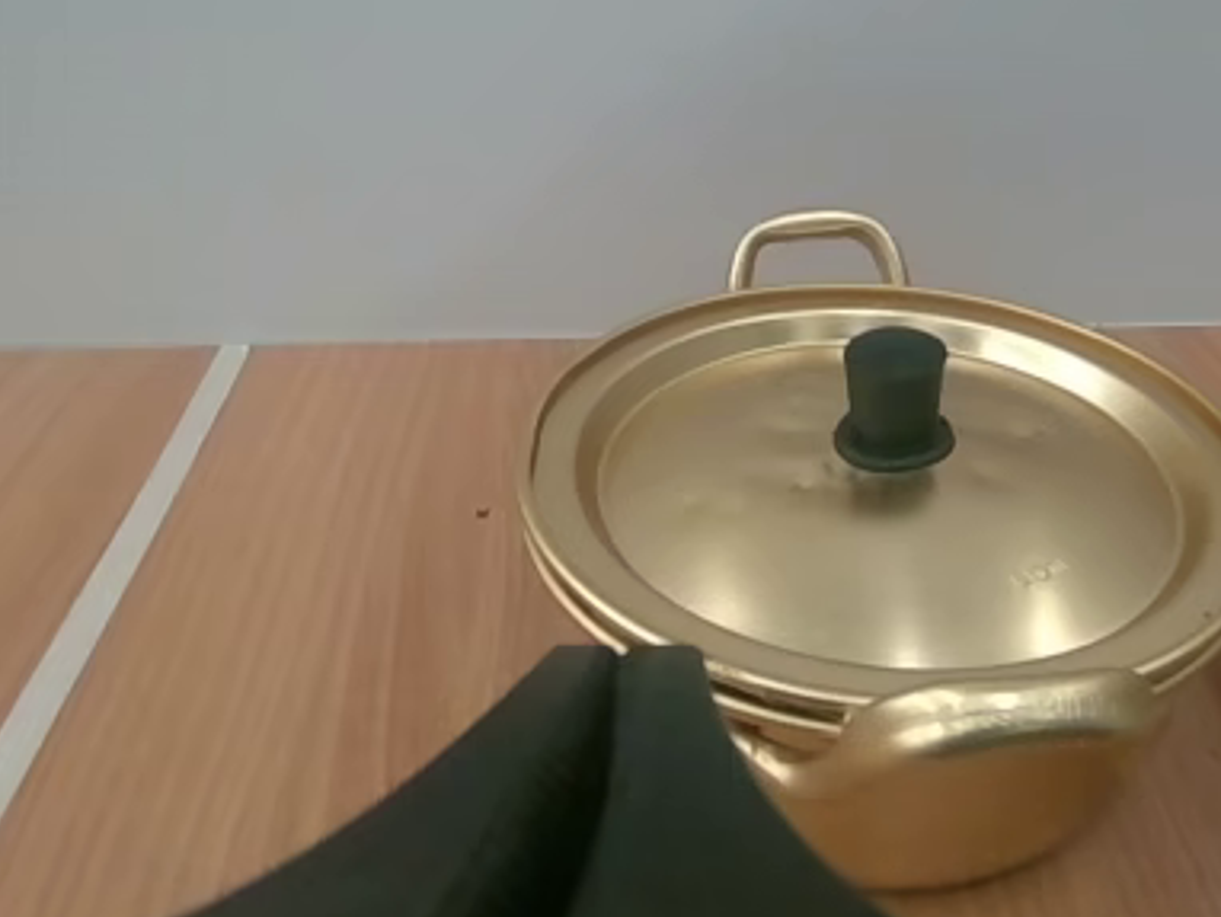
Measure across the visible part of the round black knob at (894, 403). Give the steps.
Real size ≈ 3.2 cm
Opposite edges: (894, 327), (894, 471)
Size in pixels = 471 − 327 = 144 px
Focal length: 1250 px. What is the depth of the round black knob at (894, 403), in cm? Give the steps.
Depth = focal length × real size ÷ size in pixels = 1250 × 3.2 ÷ 144 = 27.8 cm
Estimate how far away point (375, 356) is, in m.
0.48
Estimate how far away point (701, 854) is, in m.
0.08
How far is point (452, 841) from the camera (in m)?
0.08
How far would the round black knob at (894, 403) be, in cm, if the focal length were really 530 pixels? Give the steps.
Depth = focal length × real size ÷ size in pixels = 530 × 3.2 ÷ 144 = 11.8 cm
